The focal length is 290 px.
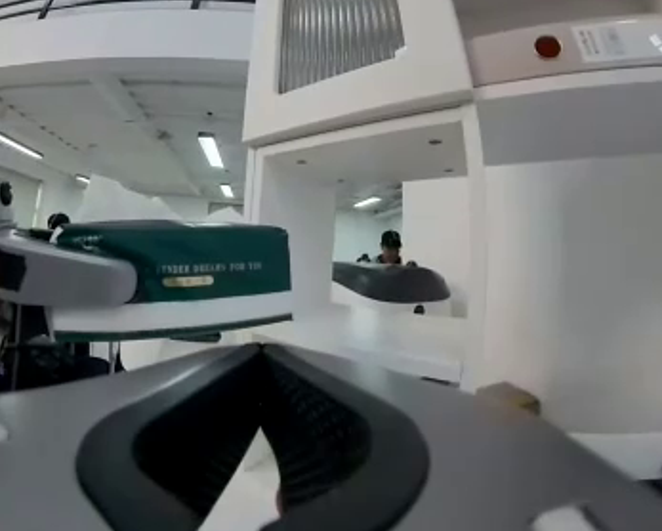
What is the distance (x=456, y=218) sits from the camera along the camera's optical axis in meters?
1.34

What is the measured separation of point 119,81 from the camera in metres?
1.82

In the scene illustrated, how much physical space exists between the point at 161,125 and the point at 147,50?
1.70m

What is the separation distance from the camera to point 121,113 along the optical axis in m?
2.21

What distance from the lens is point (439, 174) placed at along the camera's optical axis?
450 millimetres

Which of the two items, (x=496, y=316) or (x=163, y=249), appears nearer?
(x=163, y=249)

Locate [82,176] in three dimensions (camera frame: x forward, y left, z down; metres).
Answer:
(3.994, 4.663, -1.534)

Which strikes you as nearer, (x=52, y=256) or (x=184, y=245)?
(x=52, y=256)

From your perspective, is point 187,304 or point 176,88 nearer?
point 187,304

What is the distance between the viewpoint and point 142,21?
1277 millimetres

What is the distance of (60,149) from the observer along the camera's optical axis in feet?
10.14

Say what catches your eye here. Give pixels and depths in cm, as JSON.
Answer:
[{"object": "pack", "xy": [195, 262], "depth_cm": 15.4}]

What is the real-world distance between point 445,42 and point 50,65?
8.971 feet

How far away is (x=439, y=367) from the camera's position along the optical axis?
0.901 feet

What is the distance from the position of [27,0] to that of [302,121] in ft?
11.80

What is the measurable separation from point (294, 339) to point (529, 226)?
3.308 ft

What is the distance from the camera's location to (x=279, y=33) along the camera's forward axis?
339 millimetres

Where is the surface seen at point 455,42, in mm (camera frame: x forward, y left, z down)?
(233, -136, -209)
